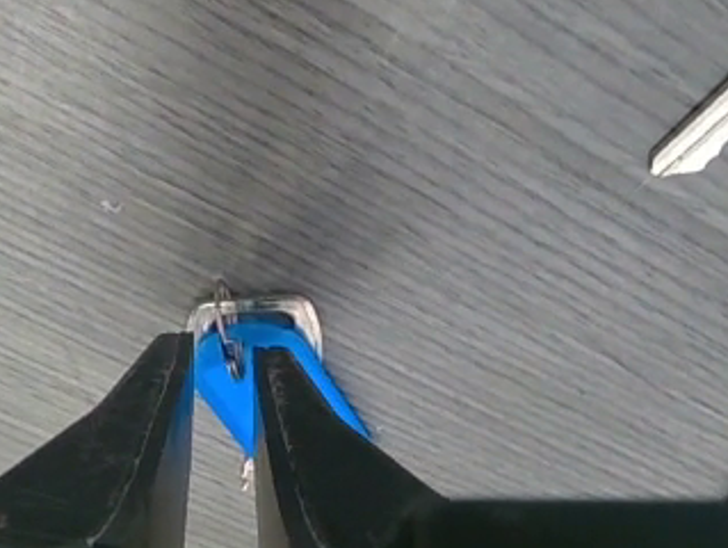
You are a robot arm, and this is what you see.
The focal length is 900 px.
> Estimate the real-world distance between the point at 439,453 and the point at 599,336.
39 millimeters
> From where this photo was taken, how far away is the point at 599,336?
169 millimeters
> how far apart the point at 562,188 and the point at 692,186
21 millimeters
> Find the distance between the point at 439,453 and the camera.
182 millimeters
